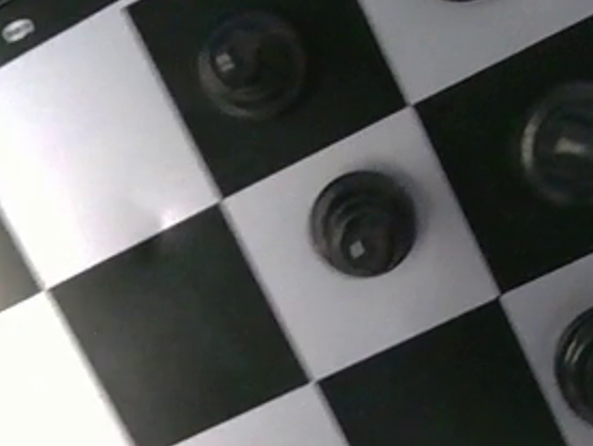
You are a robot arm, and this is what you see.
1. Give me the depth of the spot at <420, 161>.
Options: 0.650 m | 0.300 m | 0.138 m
0.138 m
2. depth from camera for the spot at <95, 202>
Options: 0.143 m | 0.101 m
0.143 m
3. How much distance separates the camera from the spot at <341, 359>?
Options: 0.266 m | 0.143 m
0.143 m
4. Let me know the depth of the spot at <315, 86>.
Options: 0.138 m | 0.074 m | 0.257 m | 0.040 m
0.138 m
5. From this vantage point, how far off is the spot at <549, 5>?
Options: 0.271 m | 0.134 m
0.134 m
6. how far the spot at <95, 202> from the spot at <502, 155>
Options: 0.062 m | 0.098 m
0.062 m
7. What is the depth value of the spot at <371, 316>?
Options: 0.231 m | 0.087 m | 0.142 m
0.142 m
